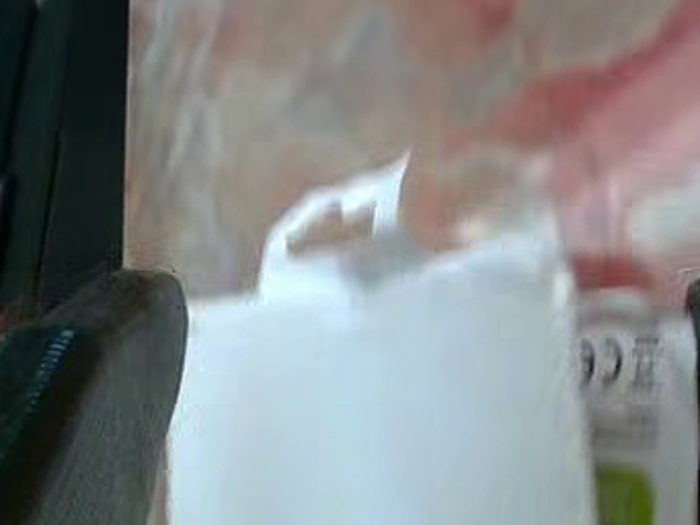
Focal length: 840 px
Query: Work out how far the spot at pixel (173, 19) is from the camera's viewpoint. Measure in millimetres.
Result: 322
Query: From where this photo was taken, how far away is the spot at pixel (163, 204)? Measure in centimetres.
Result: 27.7
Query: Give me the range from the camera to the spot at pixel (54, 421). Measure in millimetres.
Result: 65
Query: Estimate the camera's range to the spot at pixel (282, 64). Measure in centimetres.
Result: 23.3
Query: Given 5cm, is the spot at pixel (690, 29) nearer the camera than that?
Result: No
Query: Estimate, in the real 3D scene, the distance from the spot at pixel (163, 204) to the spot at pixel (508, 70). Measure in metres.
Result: 0.154
